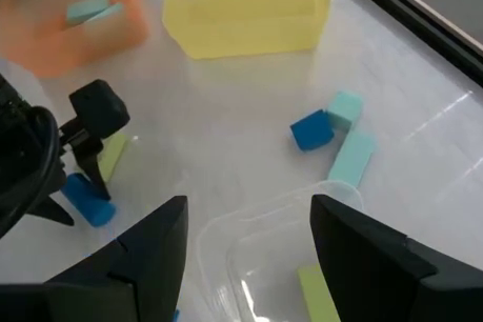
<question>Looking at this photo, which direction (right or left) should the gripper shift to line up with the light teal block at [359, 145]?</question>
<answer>right</answer>
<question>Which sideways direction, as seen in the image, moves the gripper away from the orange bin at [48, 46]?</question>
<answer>right</answer>
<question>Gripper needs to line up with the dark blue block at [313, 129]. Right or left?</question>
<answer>right</answer>
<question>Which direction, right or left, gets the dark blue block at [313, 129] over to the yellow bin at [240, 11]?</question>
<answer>left</answer>
